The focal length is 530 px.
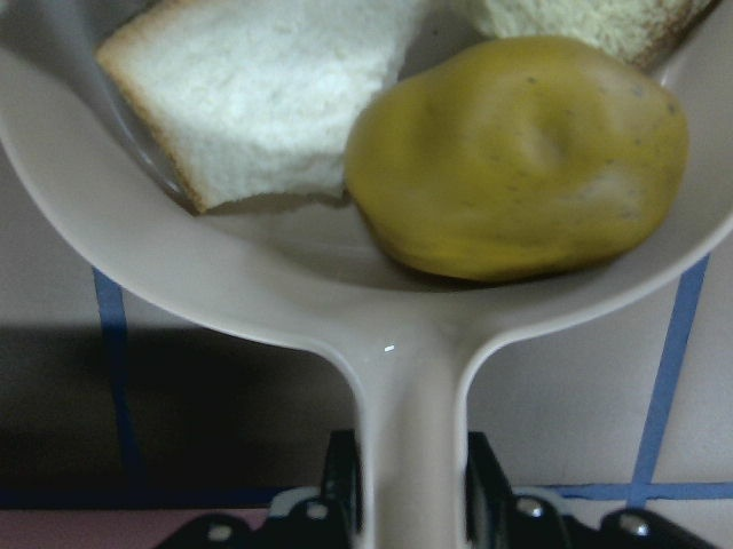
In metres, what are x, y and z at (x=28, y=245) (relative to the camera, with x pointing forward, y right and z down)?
(0.207, -0.133, -0.011)

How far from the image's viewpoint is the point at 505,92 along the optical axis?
0.152 meters

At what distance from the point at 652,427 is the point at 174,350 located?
0.711 feet

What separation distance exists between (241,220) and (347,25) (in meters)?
0.078

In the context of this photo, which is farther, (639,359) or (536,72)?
(639,359)

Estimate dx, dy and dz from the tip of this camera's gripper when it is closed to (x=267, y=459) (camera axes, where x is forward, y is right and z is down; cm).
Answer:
(8.3, -5.8, 2.7)

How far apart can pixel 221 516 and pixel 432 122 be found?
0.120m

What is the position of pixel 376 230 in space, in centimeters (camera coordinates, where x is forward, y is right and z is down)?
(19.2, 0.3, -1.6)

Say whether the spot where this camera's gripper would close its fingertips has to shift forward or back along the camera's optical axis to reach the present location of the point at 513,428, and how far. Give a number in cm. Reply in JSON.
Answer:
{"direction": "forward", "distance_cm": 8.3}

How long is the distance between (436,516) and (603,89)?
0.404 ft

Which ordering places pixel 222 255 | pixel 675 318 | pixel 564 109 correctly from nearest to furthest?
pixel 564 109, pixel 222 255, pixel 675 318

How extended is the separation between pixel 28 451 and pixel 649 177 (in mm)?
270

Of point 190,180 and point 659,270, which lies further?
point 190,180

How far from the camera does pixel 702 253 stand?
0.147 meters

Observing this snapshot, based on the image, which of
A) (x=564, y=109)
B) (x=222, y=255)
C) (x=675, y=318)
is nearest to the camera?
(x=564, y=109)

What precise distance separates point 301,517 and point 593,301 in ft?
0.318

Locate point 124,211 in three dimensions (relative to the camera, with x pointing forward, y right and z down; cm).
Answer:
(16.7, -7.7, -2.0)

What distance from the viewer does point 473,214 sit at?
0.159 m

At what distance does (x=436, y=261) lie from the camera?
0.174 m

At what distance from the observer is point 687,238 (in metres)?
0.150

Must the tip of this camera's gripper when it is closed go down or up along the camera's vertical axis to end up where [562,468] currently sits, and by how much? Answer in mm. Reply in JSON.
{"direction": "down", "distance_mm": 34}

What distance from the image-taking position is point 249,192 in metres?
0.196

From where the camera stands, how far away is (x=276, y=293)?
0.177 metres

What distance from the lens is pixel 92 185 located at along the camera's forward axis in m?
0.162

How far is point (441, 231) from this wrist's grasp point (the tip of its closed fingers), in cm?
7.2

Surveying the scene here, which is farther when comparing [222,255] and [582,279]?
[222,255]

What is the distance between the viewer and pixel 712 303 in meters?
0.226
